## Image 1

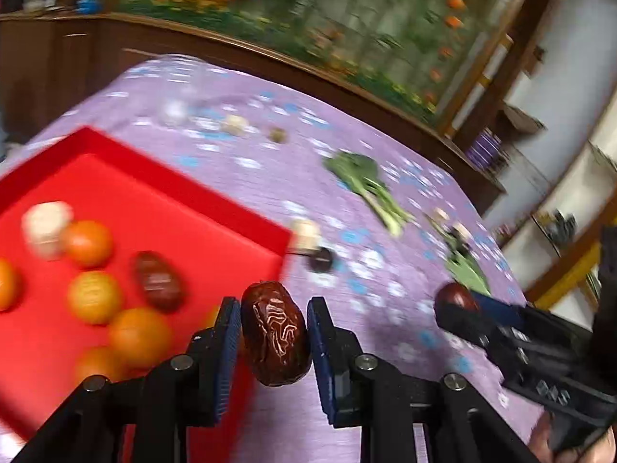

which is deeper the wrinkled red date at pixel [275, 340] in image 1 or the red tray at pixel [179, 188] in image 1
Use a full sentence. For the wrinkled red date at pixel [275, 340] in image 1 versus the red tray at pixel [179, 188] in image 1, the deeper object is the red tray.
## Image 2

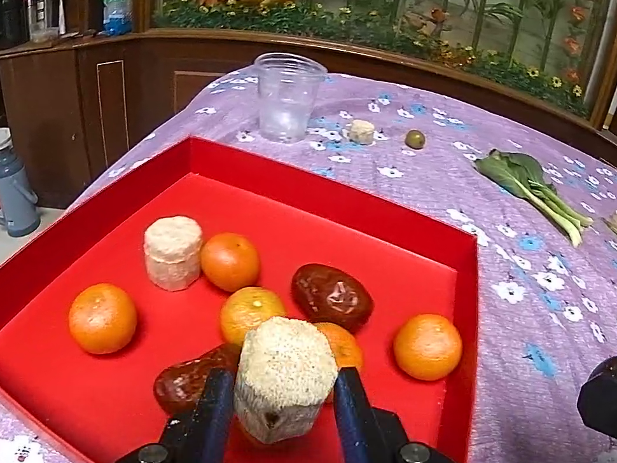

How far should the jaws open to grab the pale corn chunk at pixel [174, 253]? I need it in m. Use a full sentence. The span of the pale corn chunk at pixel [174, 253] from edge to edge is 0.030 metres.
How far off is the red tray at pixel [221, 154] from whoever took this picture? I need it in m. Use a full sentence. The red tray at pixel [221, 154] has a depth from the camera of 0.292 metres.
